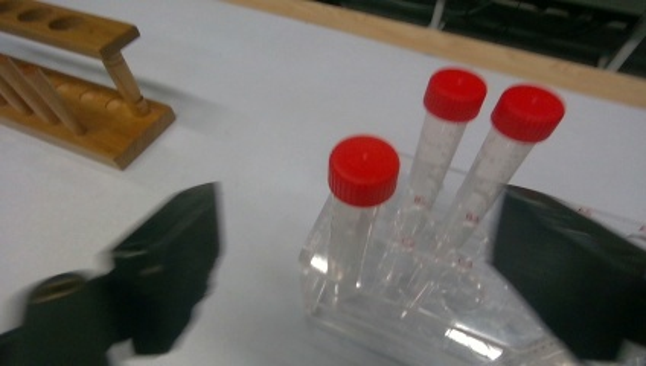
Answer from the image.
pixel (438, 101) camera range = 120 millimetres
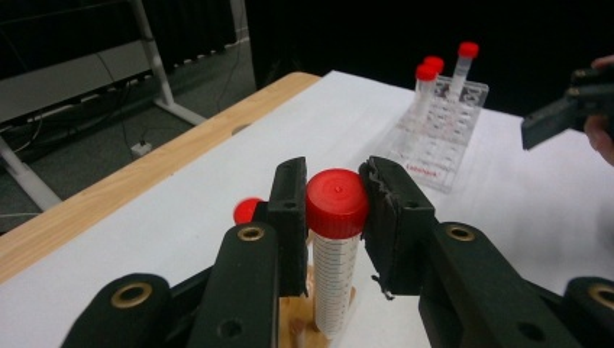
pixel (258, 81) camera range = 1613 millimetres
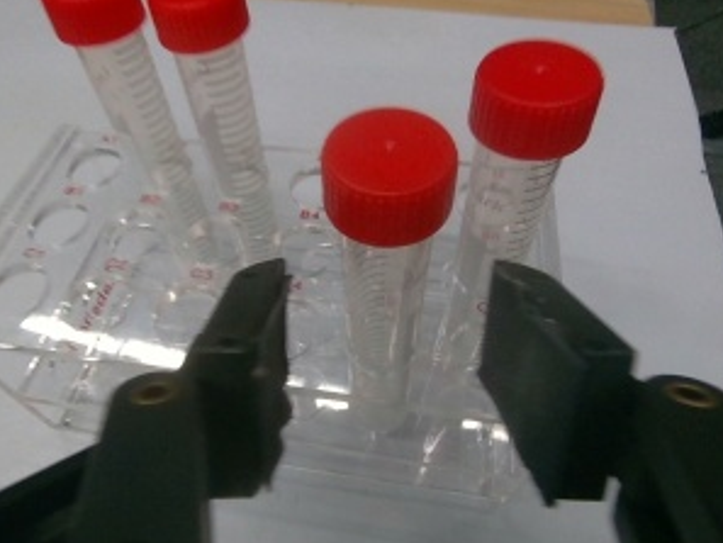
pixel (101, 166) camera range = 161 millimetres
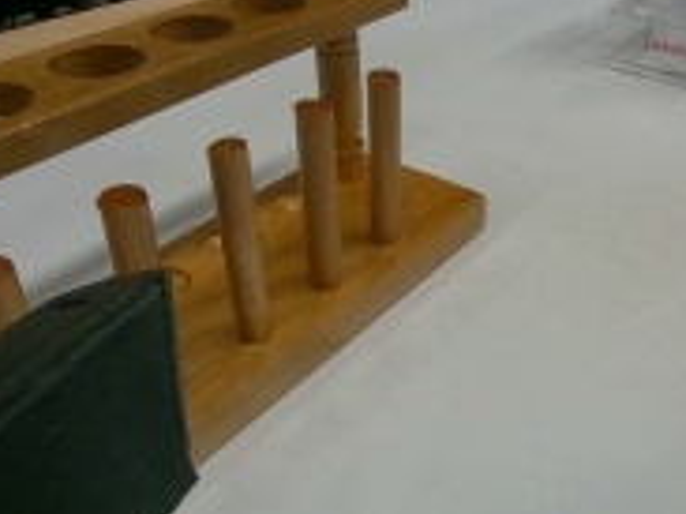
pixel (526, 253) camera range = 287 millimetres
